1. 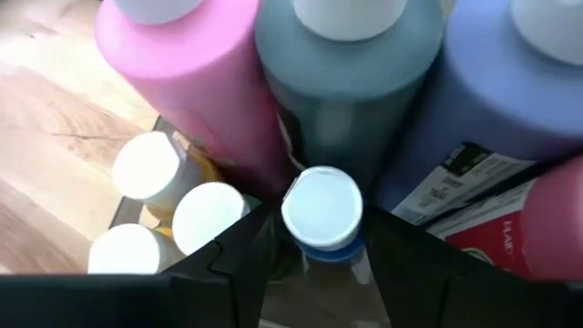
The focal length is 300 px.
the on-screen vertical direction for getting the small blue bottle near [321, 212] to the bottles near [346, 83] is up
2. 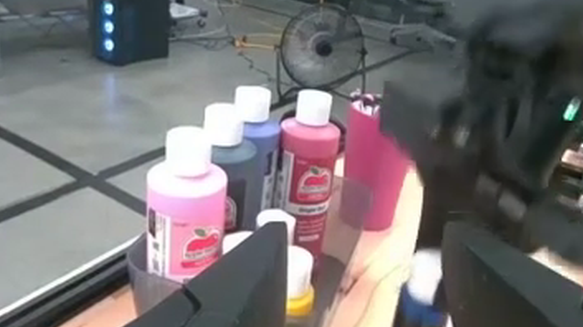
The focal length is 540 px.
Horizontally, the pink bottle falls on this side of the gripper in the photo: left
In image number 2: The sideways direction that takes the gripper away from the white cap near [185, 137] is right.
